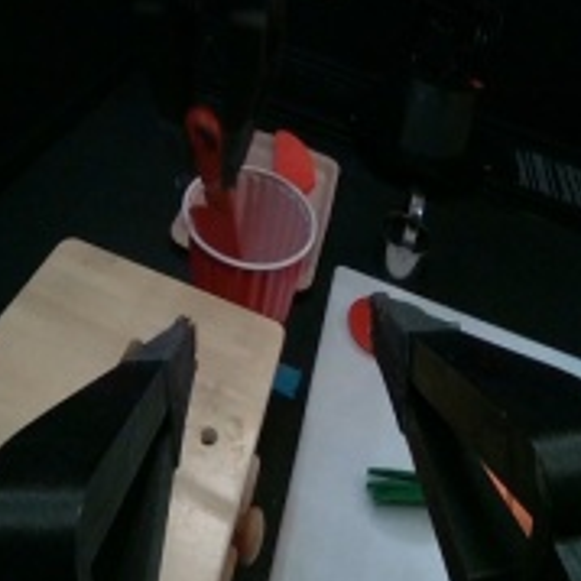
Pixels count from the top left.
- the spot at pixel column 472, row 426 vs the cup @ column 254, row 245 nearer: the spot at pixel column 472, row 426
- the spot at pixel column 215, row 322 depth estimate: 30.1 centimeters
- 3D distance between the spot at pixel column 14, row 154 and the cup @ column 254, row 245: 28.8 centimeters
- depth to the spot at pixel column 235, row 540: 27.8 centimeters
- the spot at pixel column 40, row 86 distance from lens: 55.6 centimeters
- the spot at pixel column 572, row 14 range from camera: 83.6 centimeters
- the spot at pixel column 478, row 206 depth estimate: 70.7 centimeters
